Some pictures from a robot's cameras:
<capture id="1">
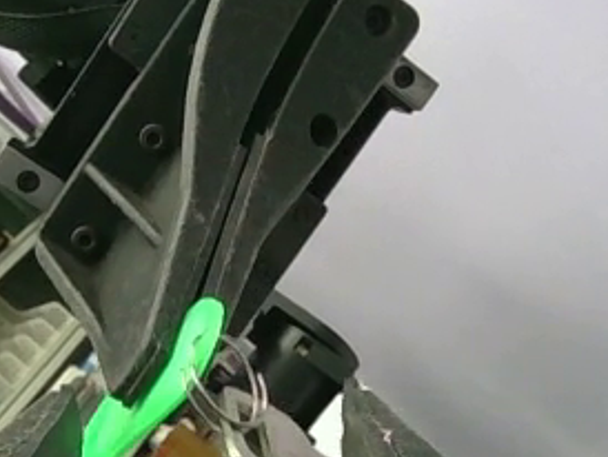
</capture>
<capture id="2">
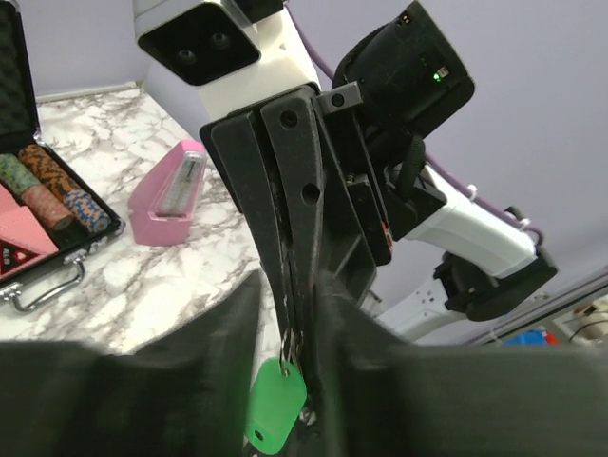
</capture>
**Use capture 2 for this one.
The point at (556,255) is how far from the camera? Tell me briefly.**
Roughly 72.5 cm.

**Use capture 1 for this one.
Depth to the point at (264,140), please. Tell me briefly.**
19.2 cm from the camera.

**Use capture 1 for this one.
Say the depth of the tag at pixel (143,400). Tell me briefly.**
About 14.9 cm from the camera.

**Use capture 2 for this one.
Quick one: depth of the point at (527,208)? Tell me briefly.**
71.0 cm or so.

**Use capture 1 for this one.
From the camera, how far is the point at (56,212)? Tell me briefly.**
Approximately 21.2 cm.

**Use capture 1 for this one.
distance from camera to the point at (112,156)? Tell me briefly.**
Looks like 21.2 cm.

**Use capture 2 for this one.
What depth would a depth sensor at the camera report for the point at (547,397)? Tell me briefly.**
Its depth is about 3.0 cm.

